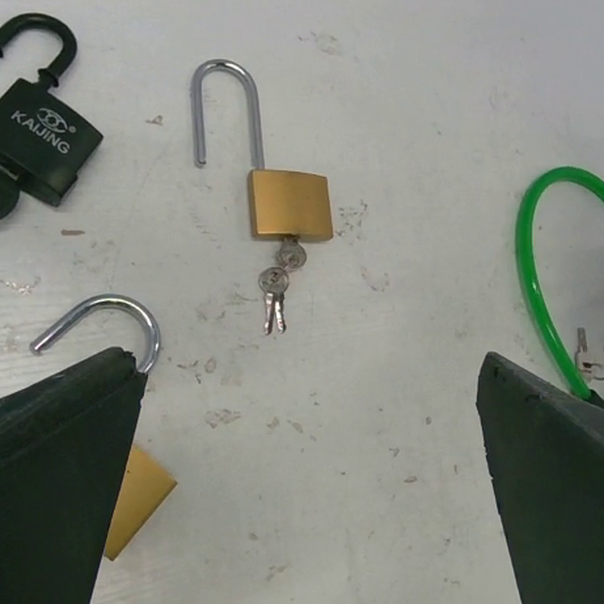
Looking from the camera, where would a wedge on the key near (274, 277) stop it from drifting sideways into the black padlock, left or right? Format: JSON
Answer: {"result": "left"}
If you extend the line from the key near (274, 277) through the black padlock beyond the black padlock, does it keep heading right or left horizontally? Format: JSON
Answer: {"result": "left"}
